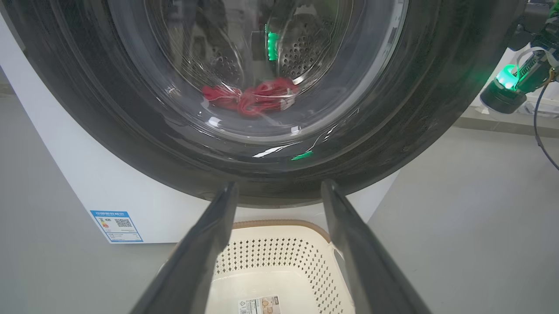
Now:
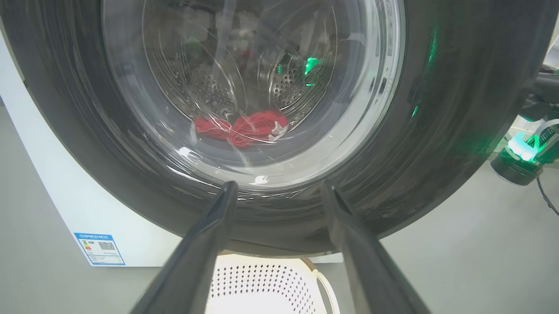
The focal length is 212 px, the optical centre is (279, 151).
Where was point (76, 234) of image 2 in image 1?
[92, 212]
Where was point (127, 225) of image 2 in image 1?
[142, 201]
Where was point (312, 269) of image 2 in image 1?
[328, 241]
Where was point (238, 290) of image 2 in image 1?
[255, 264]
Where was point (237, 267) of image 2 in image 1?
[253, 241]
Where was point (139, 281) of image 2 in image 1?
[156, 258]
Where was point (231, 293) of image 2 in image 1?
[248, 267]
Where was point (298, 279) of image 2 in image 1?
[314, 251]
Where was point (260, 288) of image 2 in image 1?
[276, 262]
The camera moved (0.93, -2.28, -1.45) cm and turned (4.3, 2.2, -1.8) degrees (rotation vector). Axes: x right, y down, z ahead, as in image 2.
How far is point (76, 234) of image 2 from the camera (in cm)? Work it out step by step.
Same point in image 1: (92, 212)
Lens distortion: too large to triangulate
Estimated depth ≈ 36.4 cm
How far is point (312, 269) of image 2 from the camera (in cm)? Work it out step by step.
Same point in image 1: (328, 241)
Lens distortion: small
With the camera's turn undone = (328, 241) rotated by (-4.3, -2.2, 1.8) degrees = (318, 261)
Shift in y = 261 - 269 = -8 px, too small to triangulate
Estimated depth ≈ 38.7 cm
